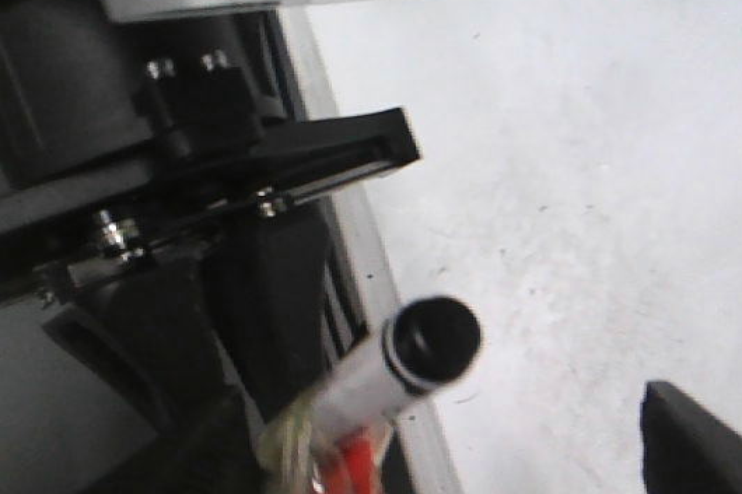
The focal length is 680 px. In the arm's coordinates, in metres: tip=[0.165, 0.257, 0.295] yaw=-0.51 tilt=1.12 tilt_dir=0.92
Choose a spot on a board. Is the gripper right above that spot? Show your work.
Board: pixel (629, 133)
Where the gripper would land: (456, 430)
Gap right in the image ≈ 0.101 m
Gap up in the image ≈ 0.182 m
Image right, in the arm's axes = (cos(yaw), sin(yaw)) = (cos(-0.51), sin(-0.51)) = (0.873, -0.488)
Image up, in the arm's axes = (-sin(yaw), cos(yaw)) = (0.488, 0.873)
Move = gap right * image right + gap up * image up = 0.101 * (0.873, -0.488) + 0.182 * (0.488, 0.873) = (0.177, 0.110) m
Target = tip + move = (0.165, 0.257) + (0.177, 0.110) = (0.342, 0.367) m
Distance to move = sqrt(0.177^2 + 0.110^2) = 0.208 m
Lined up (within 0.02 m)? 0.208 >= 0.02, so no
